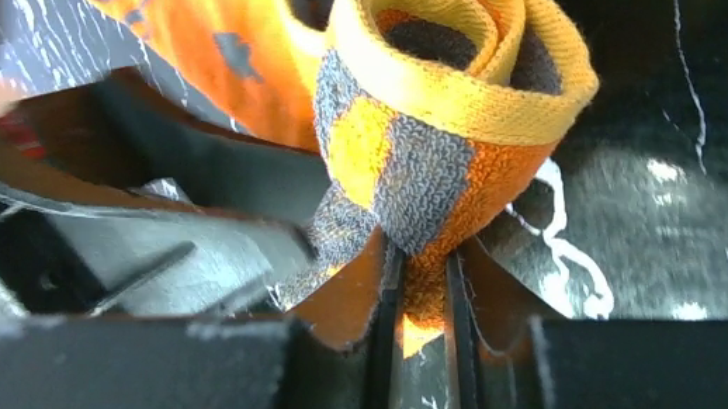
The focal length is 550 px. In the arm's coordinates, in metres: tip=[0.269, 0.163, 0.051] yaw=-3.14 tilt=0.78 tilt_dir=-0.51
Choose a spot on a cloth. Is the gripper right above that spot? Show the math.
Cloth: at (321, 0)
Where the gripper would land: (502, 167)
Offset right in the image ≈ -0.070 m
Offset up in the image ≈ 0.043 m
Image right, in the arm's axes = (cos(yaw), sin(yaw)) = (cos(-3.14), sin(-3.14)) = (-1.000, -0.002)
Image up, in the arm's axes = (-sin(yaw), cos(yaw)) = (0.002, -1.000)
Move = offset right × image right + offset up × image up = -0.070 × (-1.000, -0.002) + 0.043 × (0.002, -1.000) = (0.070, -0.043) m
New position = tip + move = (0.269, 0.163) + (0.070, -0.043) = (0.339, 0.120) m
Length of the move = √(0.070² + (-0.043)²) = 0.082 m
Lined up (within 0.02 m)? 0.082 ≥ 0.02, so no
